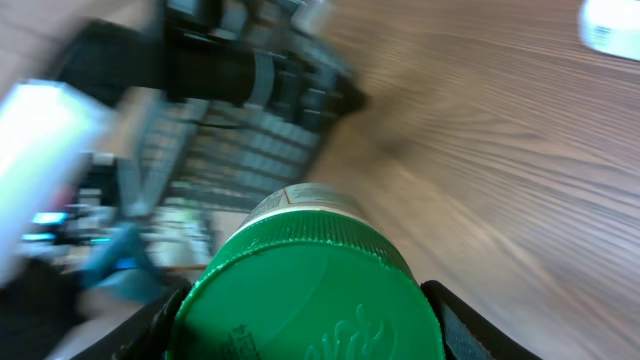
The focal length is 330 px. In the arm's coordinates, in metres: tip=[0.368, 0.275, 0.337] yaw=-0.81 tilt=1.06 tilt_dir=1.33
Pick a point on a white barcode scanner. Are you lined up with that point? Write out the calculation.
White barcode scanner: at (610, 16)
Spot straight below the gripper: (316, 297)
Error right in the picture ≈ 0.115 m
Error up in the picture ≈ 0.260 m
Picture right, in the arm's axes = (cos(yaw), sin(yaw)) = (cos(-0.81), sin(-0.81)) = (0.689, -0.724)
Picture up, in the arm's axes = (-sin(yaw), cos(yaw)) = (0.724, 0.689)
Move = error right × picture right + error up × picture up = 0.115 × (0.689, -0.724) + 0.260 × (0.724, 0.689) = (0.267, 0.096) m
Target = tip + move = (0.368, 0.275) + (0.267, 0.096) = (0.635, 0.371) m
Length of the move = √(0.267² + 0.096²) = 0.284 m
Lined up (within 0.02 m)? 0.284 ≥ 0.02, so no
